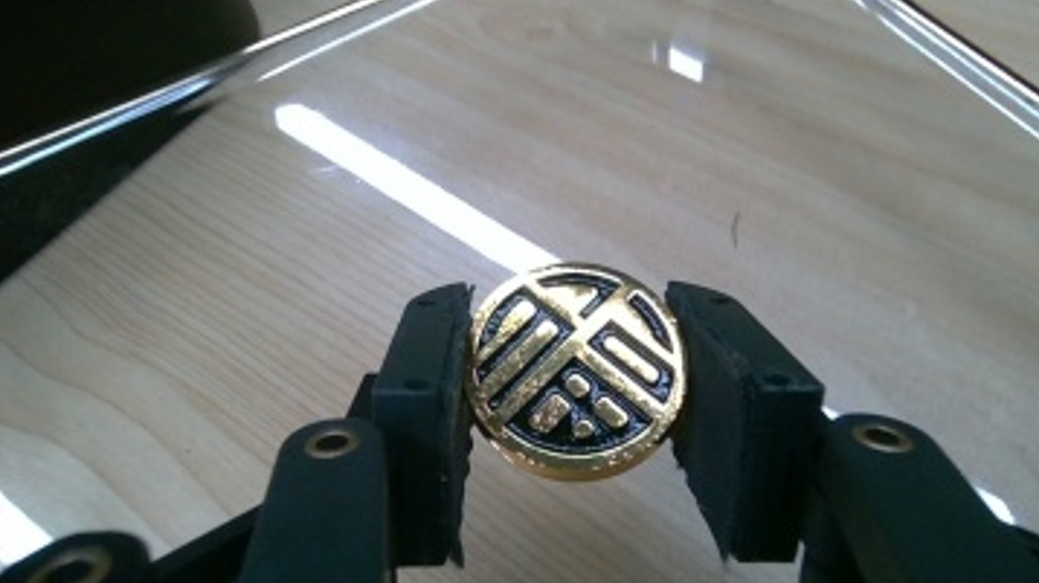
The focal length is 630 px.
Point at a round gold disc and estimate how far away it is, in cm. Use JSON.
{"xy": [576, 378], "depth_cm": 8.8}
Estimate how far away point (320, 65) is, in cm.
21.9
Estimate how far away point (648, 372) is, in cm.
8.8
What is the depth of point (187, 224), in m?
0.187
